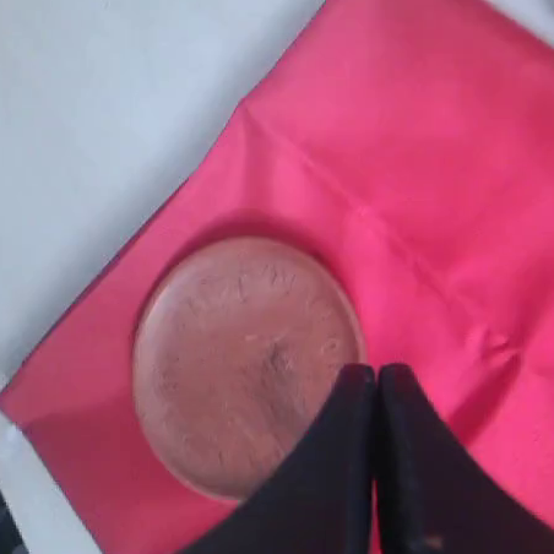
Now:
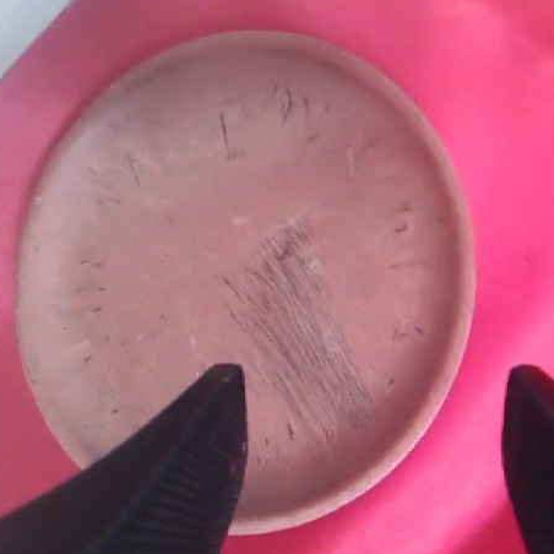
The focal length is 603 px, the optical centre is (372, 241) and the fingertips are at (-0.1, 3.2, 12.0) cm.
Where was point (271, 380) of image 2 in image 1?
[267, 427]
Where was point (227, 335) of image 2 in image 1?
[244, 401]
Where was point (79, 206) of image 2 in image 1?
[164, 328]
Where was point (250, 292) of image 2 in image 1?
[255, 378]
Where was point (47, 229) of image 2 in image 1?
[147, 341]
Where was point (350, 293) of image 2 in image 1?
[307, 380]
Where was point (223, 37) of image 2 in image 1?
[241, 236]
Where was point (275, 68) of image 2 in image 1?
[267, 255]
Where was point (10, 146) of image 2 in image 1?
[125, 292]
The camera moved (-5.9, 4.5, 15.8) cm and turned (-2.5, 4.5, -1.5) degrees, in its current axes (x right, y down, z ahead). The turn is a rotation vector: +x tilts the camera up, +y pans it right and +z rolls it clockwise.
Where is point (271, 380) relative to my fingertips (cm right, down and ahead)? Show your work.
Match in image 1: (267, 427)
Lens distortion: small
With the camera's turn undone = (267, 427) rotated by (2.5, -4.5, 1.5) degrees = (214, 398)
Parallax in x = 214 - 271 = -57 px
Pixels from centre = 214 - 372 = -158 px
Depth = (focal length · move right - pixels from centre · move ahead) / parallax = (603 · (-5.9) - (-158) · 15.8) / (-57) = (-3557.7 - (-2496.4)) / (-57) = -1061.3 / (-57) = 18.6 cm
Right of the camera = (x - centre x) · depth / focal length = (271 - 372) · 18.6 / 603 = -3.1 cm
Down from the camera = (y - centre y) · depth / focal length = (380 - 241) · 18.6 / 603 = 4.3 cm
Offset = (right, down, depth) - fingertips = (-3.1, 4.3, 18.6) - (-0.1, 3.2, 12.0) = (-3.0, 1.1, 6.6) cm
Is that point where the fingertips would close? no
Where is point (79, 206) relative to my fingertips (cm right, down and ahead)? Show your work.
Match in image 1: (164, 328)
Lens distortion: small
With the camera's turn undone = (164, 328) rotated by (2.5, -4.5, 1.5) degrees = (109, 297)
Parallax in y = 297 - 206 = 91 px
Pixels from centre = 297 - 241 = 56 px
Depth = (focal length · move down - pixels from centre · move ahead) / parallax = (603 · 4.5 - 56 · 15.8) / 91 = (2713.5 - 884.8) / 91 = 1828.7 / 91 = 20.1 cm
Right of the camera = (x - centre x) · depth / focal length = (79 - 372) · 20.1 / 603 = -9.8 cm
Down from the camera = (y - centre y) · depth / focal length = (206 - 241) · 20.1 / 603 = -1.2 cm
Offset = (right, down, depth) - fingertips = (-9.8, -1.2, 20.1) - (-0.1, 3.2, 12.0) = (-9.7, -4.4, 8.1) cm
Is that point where the fingertips would close? no
